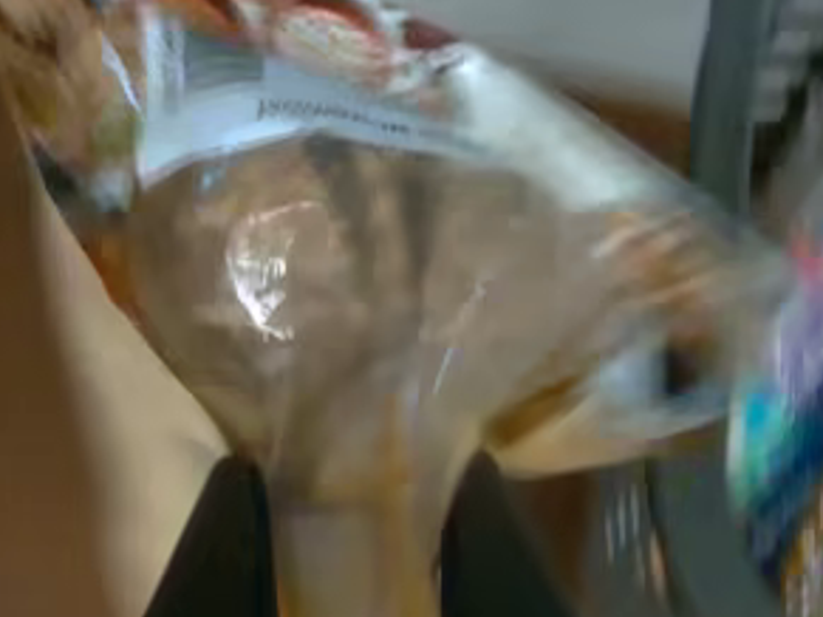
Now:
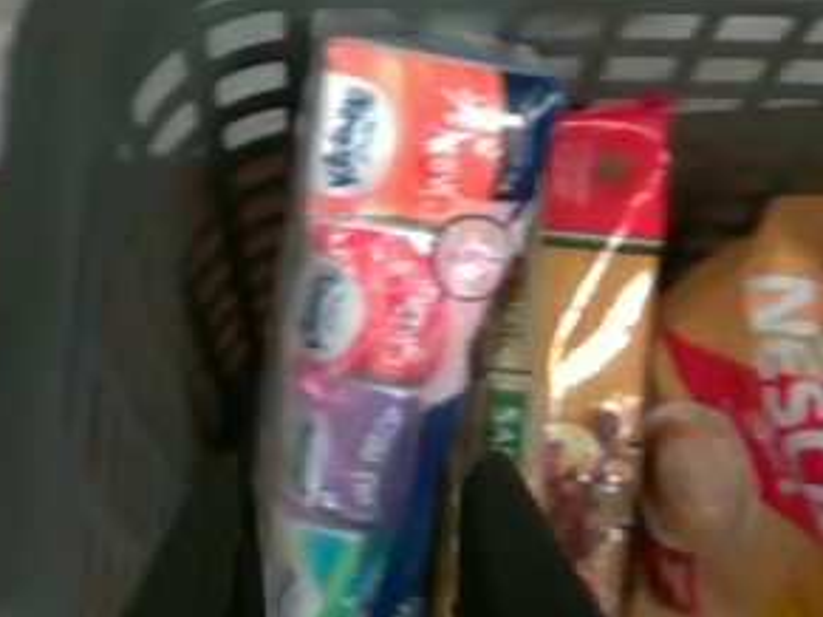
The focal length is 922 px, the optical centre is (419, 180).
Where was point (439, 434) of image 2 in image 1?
out of view
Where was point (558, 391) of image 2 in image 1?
out of view
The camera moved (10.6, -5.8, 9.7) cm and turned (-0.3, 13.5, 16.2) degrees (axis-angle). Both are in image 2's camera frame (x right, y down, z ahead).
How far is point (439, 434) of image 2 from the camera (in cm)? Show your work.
Same point in image 1: out of view, so can't triangulate
Depth ≈ 30.9 cm
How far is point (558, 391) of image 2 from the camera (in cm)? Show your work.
Same point in image 1: out of view, so can't triangulate
Depth ≈ 34.5 cm
